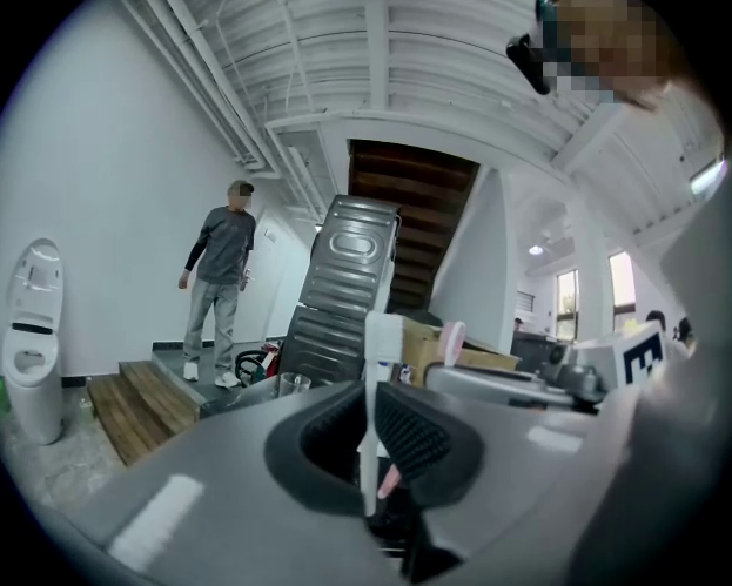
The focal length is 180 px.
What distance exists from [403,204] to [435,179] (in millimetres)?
442

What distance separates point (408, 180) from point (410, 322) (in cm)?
146.9

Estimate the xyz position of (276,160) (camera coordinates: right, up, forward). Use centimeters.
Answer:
(-101.5, 151.8, 161.1)

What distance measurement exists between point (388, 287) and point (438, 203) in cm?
125.8

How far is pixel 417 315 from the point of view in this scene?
5.289 feet

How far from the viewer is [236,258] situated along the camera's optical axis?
3.952 ft

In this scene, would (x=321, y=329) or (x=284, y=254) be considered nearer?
(x=321, y=329)

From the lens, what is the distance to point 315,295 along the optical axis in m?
1.067

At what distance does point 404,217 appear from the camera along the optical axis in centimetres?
188.5

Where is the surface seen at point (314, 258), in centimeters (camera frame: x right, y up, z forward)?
(-33.5, 22.2, 111.0)

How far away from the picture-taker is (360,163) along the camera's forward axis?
1.601 m

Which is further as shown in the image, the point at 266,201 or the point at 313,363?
the point at 266,201

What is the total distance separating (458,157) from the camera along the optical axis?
4.578ft

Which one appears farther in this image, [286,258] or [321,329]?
[286,258]

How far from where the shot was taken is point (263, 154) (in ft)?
4.747

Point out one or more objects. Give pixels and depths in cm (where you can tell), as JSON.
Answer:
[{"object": "white toothbrush", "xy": [381, 357], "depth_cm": 9.9}, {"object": "cup", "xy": [294, 383]}]

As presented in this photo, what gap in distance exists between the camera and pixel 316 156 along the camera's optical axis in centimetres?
176.1

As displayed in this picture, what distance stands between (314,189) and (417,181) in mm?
1295
